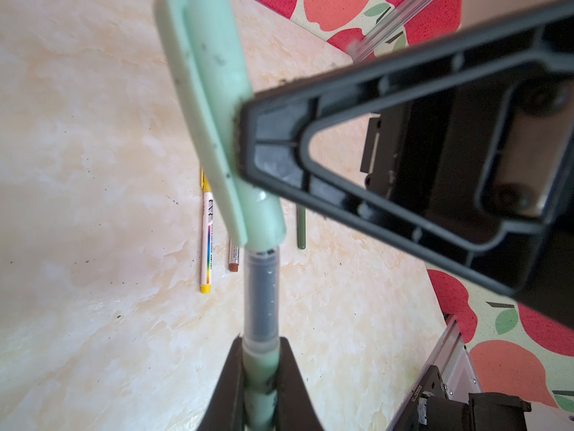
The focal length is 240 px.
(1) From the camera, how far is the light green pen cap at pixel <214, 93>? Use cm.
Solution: About 4.8 cm.
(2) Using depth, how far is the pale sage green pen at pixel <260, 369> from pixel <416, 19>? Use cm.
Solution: About 85.0 cm.
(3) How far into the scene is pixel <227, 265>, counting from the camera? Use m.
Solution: About 0.262 m.
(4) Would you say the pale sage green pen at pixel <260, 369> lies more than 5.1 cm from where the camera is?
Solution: Yes.
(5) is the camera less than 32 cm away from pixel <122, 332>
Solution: Yes.
